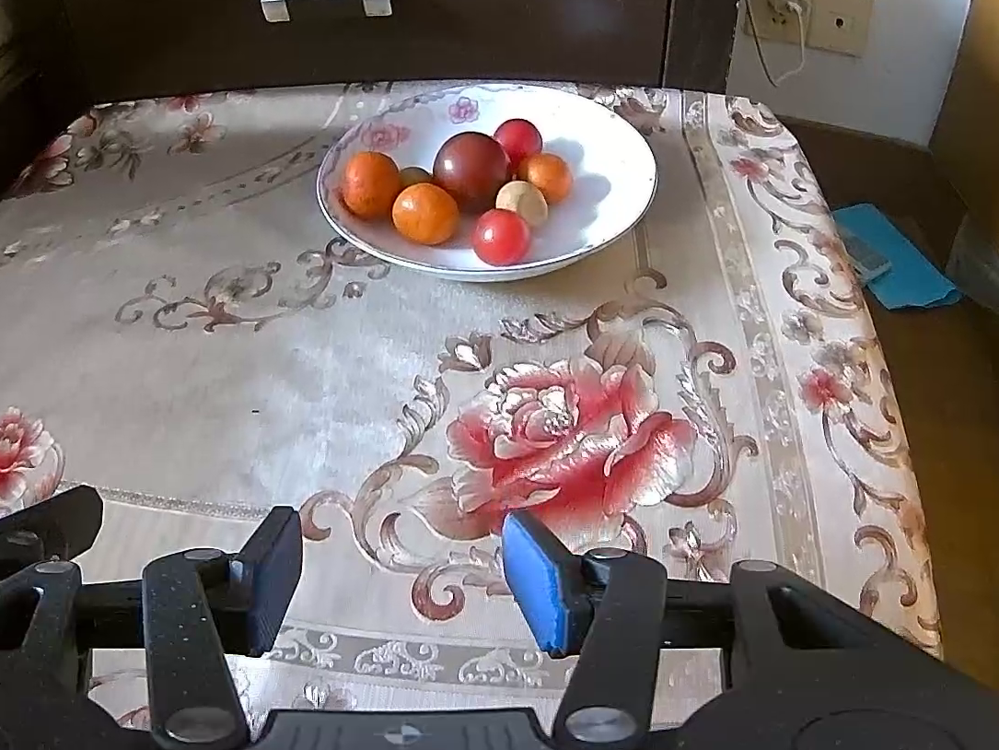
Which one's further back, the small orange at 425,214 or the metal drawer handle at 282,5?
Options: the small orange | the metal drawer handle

the metal drawer handle

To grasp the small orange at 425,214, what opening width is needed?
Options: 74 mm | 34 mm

34 mm

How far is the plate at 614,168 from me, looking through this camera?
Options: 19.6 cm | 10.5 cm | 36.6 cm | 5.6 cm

36.6 cm

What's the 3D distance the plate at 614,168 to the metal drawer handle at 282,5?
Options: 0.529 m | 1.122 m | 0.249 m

0.249 m

